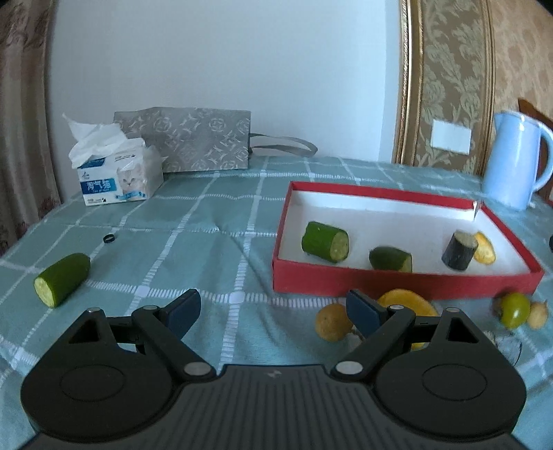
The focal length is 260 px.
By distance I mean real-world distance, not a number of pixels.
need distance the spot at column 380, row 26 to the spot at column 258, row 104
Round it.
48cm

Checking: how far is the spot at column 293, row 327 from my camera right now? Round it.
18cm

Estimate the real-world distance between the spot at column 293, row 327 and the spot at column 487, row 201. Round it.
56cm

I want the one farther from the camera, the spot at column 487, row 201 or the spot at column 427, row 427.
the spot at column 487, row 201

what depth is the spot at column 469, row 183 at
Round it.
53cm

